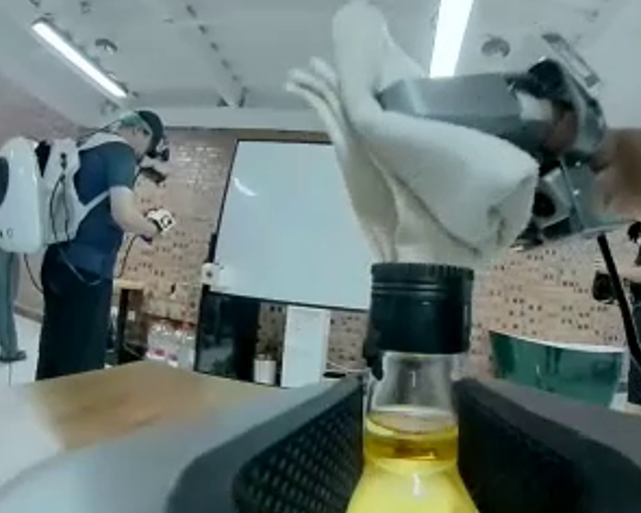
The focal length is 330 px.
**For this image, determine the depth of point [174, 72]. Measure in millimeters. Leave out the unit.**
3293

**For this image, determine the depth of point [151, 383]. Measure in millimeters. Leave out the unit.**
513

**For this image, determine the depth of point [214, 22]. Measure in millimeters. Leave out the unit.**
2456

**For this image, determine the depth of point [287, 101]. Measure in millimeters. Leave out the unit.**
3439

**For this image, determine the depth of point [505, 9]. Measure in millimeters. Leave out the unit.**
1675

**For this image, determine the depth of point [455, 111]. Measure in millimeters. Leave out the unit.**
144

